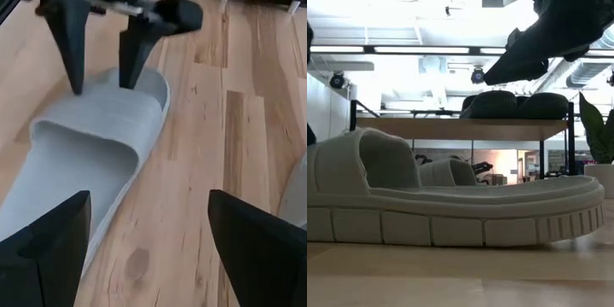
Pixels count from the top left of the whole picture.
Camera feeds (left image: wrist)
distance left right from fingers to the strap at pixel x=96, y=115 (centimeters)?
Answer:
3.5 centimeters left
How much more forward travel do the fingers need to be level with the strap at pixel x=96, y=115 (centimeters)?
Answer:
12.6 centimeters
